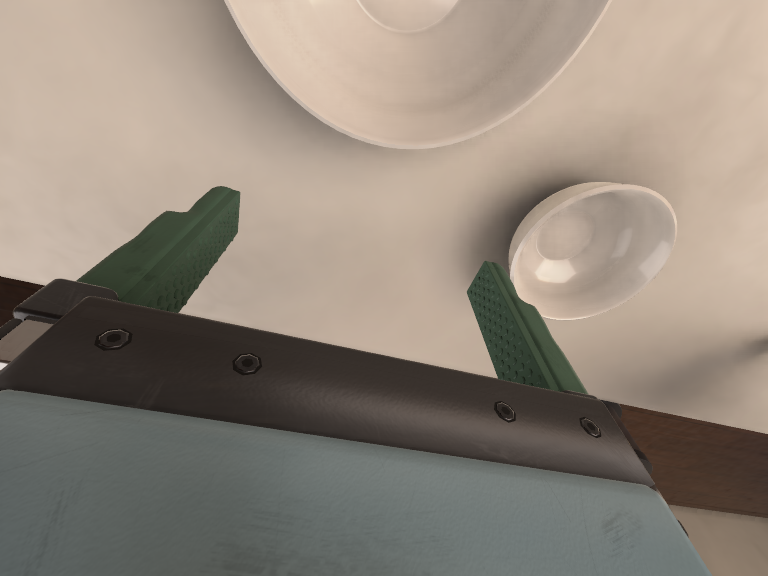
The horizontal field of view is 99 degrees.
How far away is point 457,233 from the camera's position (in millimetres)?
245

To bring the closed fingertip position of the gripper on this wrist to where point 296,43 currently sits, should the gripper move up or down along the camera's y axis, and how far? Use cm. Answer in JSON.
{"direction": "up", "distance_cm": 9.2}

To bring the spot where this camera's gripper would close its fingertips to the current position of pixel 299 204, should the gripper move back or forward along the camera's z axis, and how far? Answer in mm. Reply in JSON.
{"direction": "forward", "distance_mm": 78}

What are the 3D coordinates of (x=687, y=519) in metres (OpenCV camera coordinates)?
(2.181, 1.664, 2.383)

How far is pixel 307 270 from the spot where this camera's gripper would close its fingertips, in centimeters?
12.2

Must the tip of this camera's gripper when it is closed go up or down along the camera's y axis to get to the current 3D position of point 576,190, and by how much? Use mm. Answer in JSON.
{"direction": "up", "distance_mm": 38}

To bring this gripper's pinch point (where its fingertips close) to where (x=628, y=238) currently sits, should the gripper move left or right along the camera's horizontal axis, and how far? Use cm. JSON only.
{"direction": "right", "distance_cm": 17.7}

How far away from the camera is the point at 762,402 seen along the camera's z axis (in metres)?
0.378

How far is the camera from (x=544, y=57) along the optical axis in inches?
5.53

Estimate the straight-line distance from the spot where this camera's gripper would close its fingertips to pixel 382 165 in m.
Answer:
0.088

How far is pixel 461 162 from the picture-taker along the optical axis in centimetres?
21.5

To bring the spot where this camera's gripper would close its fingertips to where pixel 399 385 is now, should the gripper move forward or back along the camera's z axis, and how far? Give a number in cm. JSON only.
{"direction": "back", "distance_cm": 8.7}

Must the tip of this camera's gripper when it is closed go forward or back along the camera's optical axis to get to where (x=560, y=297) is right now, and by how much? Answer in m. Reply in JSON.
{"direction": "forward", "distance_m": 0.098}

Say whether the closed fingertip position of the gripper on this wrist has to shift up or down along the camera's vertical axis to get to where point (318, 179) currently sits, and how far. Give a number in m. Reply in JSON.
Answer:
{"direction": "up", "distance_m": 0.053}

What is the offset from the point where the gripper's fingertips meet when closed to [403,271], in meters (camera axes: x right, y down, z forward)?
(0.024, 0.006, 0.112)

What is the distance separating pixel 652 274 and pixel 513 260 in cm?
9.6

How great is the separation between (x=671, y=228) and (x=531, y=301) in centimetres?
8.9

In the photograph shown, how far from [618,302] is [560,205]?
0.096 m

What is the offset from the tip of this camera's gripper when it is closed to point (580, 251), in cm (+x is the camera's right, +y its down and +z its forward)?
(15.5, -0.8, 9.6)

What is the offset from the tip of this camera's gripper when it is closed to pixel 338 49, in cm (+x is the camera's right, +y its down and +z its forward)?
(-1.4, -9.9, 1.3)
